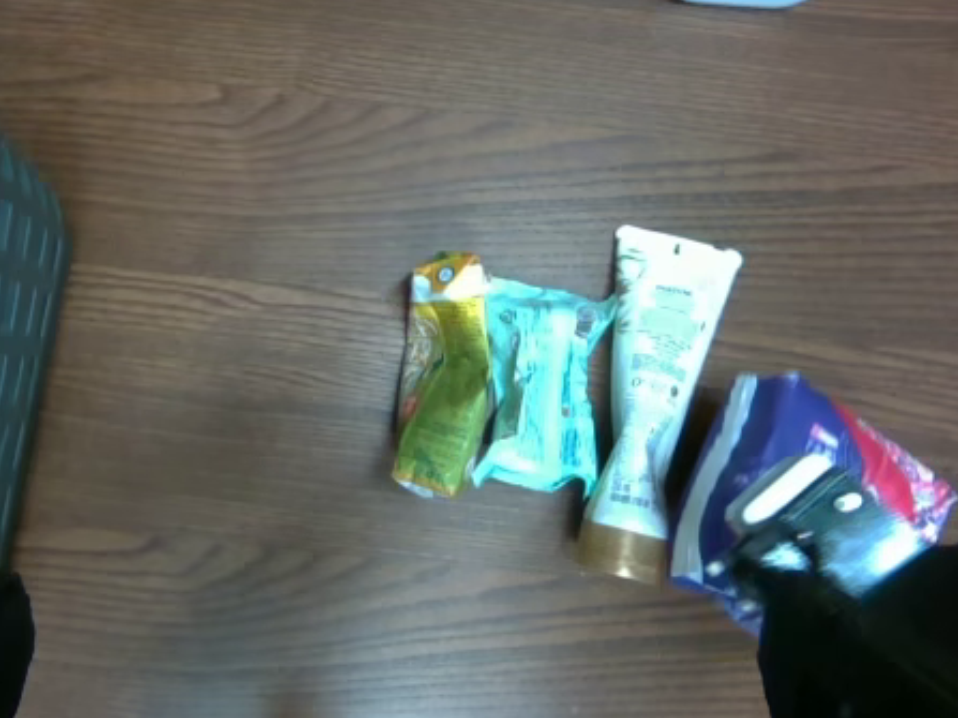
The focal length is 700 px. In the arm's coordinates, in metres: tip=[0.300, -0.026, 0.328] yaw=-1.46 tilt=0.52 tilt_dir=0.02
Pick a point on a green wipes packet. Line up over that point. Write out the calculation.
Green wipes packet: pixel (545, 326)
Going straight down, the gripper lands at: (353, 453)
Offset right in the picture ≈ 0.110 m
Offset up in the picture ≈ 0.076 m
Picture right, in the arm's axes = (cos(yaw), sin(yaw)) = (cos(-1.46), sin(-1.46)) = (0.111, -0.994)
Picture up, in the arm's axes = (-sin(yaw), cos(yaw)) = (0.994, 0.111)
Move = offset right × picture right + offset up × picture up = 0.110 × (0.111, -0.994) + 0.076 × (0.994, 0.111) = (0.088, -0.101) m
Goal = tip + move = (0.300, -0.026) + (0.088, -0.101) = (0.388, -0.127) m
Distance to move = √(0.088² + (-0.101)²) = 0.134 m
Lined up before moving (within 0.02 m)? 0.134 ≥ 0.02, so no
